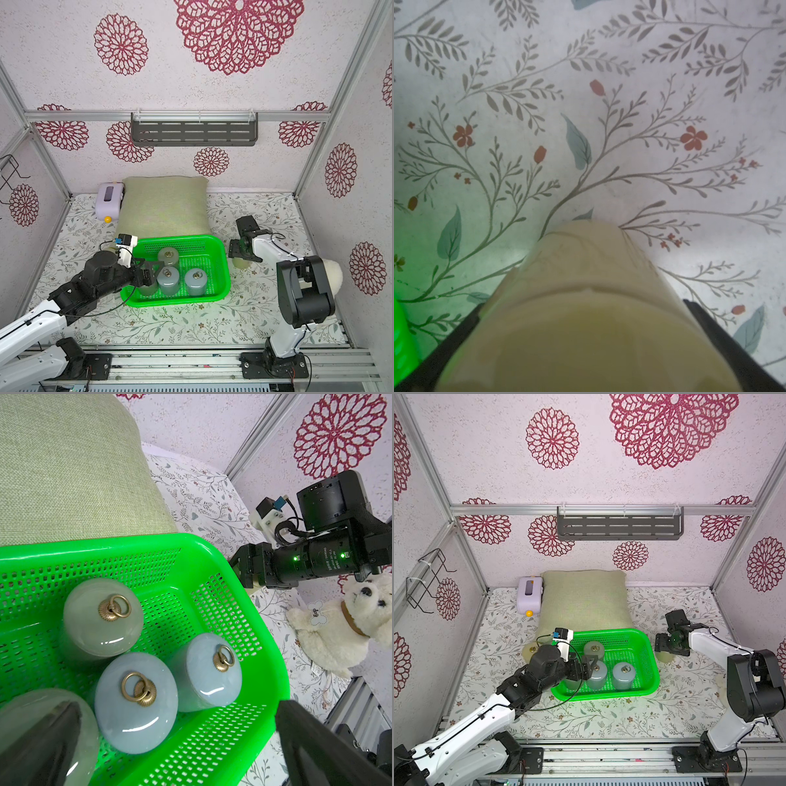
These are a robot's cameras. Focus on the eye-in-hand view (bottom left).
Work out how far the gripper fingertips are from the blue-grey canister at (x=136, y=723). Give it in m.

0.107 m

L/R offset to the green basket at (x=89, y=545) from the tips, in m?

left: 0.101 m

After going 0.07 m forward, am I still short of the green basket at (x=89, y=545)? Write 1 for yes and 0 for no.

1

